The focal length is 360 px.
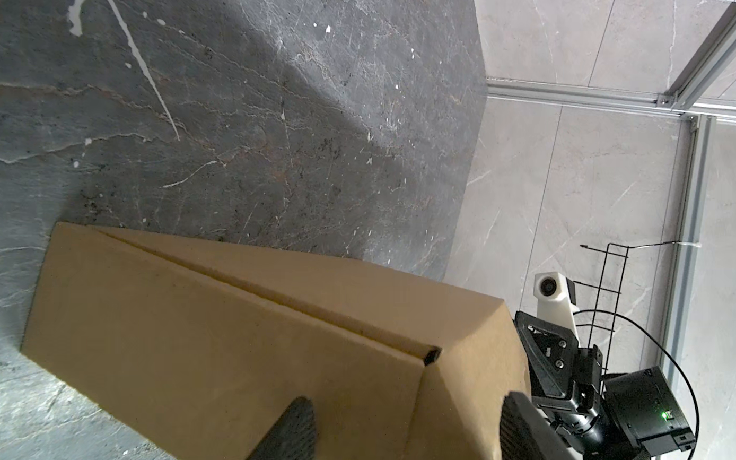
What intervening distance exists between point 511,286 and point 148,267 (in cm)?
80.8

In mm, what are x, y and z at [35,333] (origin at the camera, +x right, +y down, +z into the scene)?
(-127, 37, 156)

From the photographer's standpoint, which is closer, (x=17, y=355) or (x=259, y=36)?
(x=17, y=355)

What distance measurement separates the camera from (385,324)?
10.1 cm

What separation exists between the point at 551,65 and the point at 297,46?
0.710 m

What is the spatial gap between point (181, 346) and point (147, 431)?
0.027m

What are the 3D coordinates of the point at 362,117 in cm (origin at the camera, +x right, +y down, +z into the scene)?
(-0.4, -10.4, 34.8)

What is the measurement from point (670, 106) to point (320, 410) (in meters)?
0.944

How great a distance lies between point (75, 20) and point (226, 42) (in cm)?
7.0

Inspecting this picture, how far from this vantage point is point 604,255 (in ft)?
2.424

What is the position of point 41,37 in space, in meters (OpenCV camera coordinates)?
(-0.117, -0.066, 0.141)

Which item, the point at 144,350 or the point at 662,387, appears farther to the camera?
the point at 662,387

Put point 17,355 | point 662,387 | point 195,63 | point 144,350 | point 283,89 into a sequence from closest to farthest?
point 144,350 → point 17,355 → point 195,63 → point 283,89 → point 662,387

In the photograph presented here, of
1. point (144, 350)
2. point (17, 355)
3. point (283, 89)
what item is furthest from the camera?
point (283, 89)

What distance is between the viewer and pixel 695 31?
532mm

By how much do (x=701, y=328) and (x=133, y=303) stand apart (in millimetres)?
916

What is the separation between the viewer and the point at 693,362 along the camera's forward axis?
64.3cm

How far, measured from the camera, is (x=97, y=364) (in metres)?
0.137

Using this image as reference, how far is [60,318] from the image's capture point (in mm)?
150

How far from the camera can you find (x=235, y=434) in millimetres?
107

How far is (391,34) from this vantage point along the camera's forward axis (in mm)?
361

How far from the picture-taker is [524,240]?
0.816 metres

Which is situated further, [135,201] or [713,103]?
[713,103]
